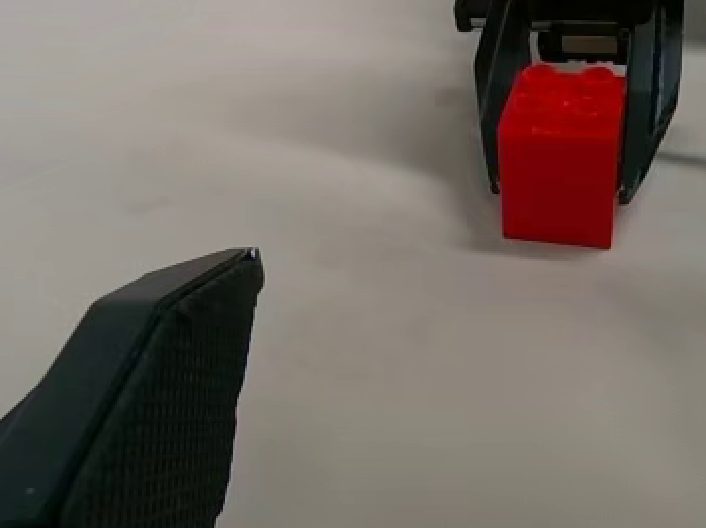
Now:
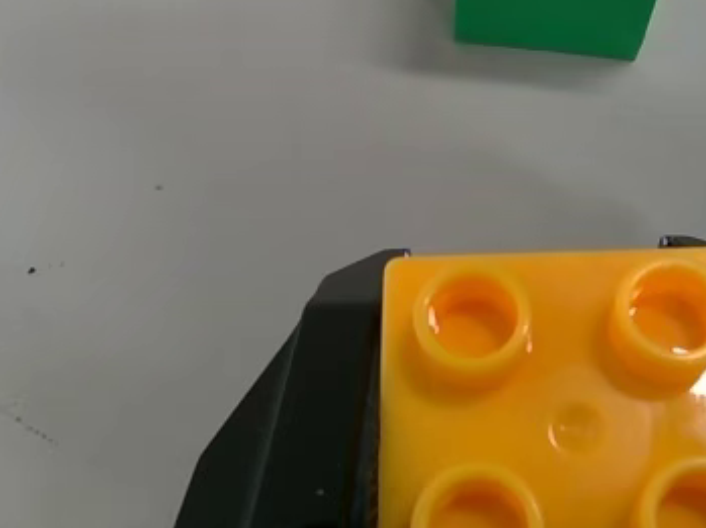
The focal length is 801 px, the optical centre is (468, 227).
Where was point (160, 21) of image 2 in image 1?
hidden
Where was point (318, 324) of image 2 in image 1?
on the gripper
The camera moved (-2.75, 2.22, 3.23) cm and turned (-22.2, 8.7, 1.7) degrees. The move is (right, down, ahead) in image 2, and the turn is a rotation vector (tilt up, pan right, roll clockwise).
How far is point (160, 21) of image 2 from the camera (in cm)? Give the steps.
Match in image 1: hidden, so can't triangulate
Depth by eye ≈ 13.4 cm
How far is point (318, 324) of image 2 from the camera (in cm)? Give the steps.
Match in image 1: it moves with the camera, so can't triangulate
Depth by eye ≈ 7.9 cm
